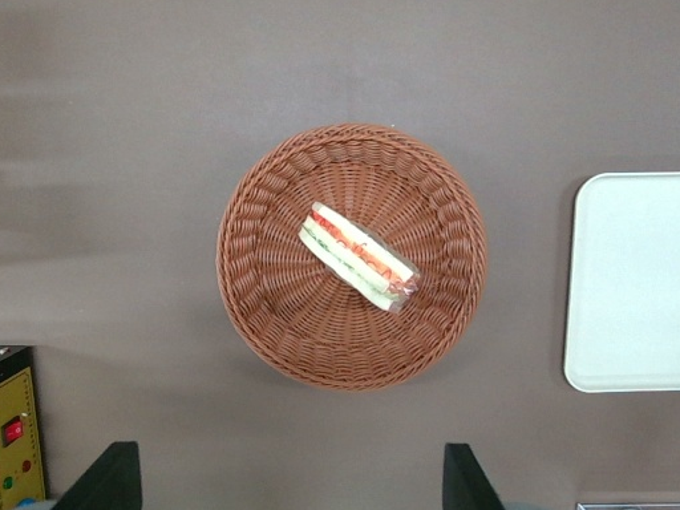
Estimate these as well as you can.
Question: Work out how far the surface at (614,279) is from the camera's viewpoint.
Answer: Roughly 61.6 cm from the viewpoint.

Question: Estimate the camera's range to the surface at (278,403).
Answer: I'd say 63.7 cm.

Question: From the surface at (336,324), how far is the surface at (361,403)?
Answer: Roughly 10.9 cm in a straight line.

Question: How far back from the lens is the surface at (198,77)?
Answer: Estimated at 58.6 cm.

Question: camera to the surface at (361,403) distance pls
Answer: The surface at (361,403) sits about 63.7 cm away.

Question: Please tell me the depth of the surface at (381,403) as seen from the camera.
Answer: Looks like 63.7 cm.

